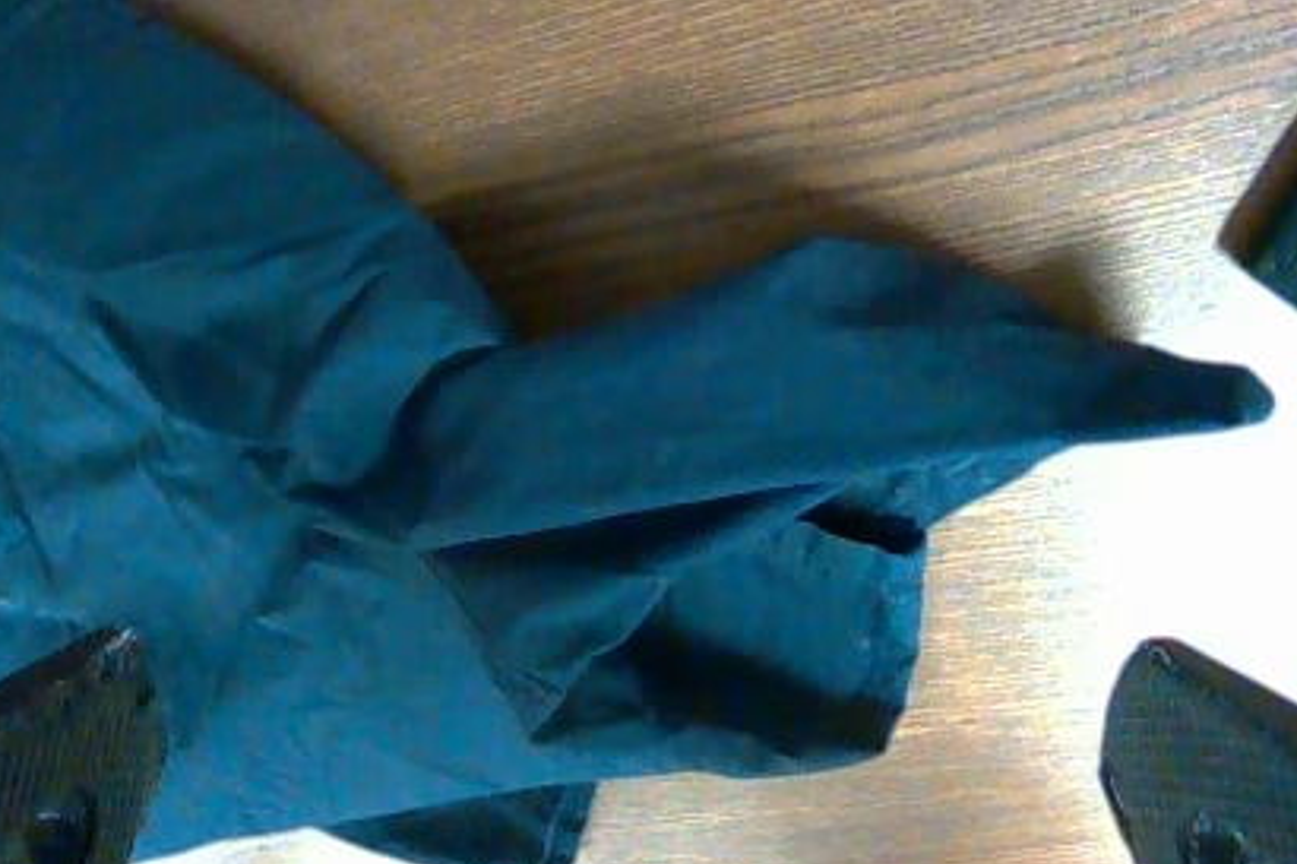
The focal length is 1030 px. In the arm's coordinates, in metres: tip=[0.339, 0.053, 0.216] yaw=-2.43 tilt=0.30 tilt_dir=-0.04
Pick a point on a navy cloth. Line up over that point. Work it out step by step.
Navy cloth: pixel (140, 394)
Going straight down, the gripper lands at: (793, 283)
Offset right in the picture: about -0.214 m
Offset up in the picture: about -0.049 m
Picture right, in the arm's axes = (cos(yaw), sin(yaw)) = (cos(-2.43), sin(-2.43)) = (-0.757, -0.653)
Picture up, in the arm's axes = (-sin(yaw), cos(yaw)) = (0.653, -0.757)
Move = offset right * picture right + offset up * picture up = -0.214 * (-0.757, -0.653) + (-0.049) * (0.653, -0.757) = (0.130, 0.177) m
Target = tip + move = (0.339, 0.053) + (0.130, 0.177) = (0.469, 0.230) m
Length of the move = sqrt(0.130^2 + 0.177^2) = 0.220 m
Lined up before the move (within 0.02 m)? 0.220 >= 0.02, so no
